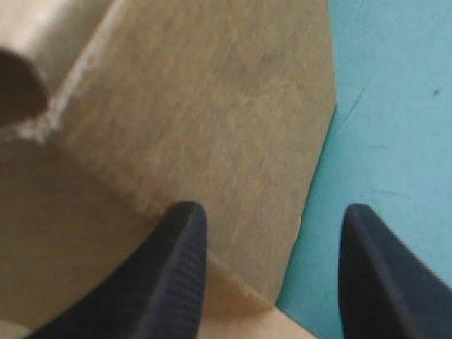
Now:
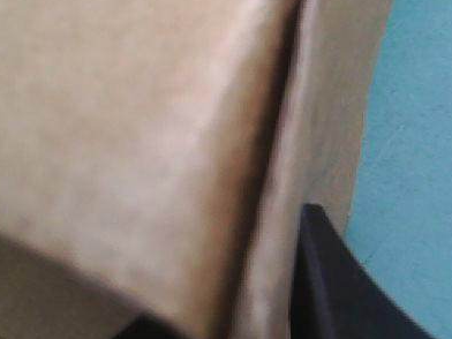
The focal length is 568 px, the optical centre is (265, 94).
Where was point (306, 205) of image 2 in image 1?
on the gripper
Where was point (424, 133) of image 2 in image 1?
out of view
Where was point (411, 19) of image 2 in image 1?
out of view
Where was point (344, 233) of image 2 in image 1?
[337, 79]
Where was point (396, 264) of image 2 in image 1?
[383, 93]
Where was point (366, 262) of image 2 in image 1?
[359, 97]
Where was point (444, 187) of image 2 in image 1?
[412, 26]
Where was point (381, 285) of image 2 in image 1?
[374, 111]
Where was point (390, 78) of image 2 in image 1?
out of view
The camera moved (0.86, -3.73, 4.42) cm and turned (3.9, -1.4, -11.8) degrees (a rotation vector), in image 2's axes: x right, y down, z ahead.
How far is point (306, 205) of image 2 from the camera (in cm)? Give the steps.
Same point in image 1: it moves with the camera, so can't triangulate
Estimated depth ~ 11.7 cm
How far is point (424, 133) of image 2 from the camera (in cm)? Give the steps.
Same point in image 1: out of view, so can't triangulate
Estimated depth ~ 25.2 cm
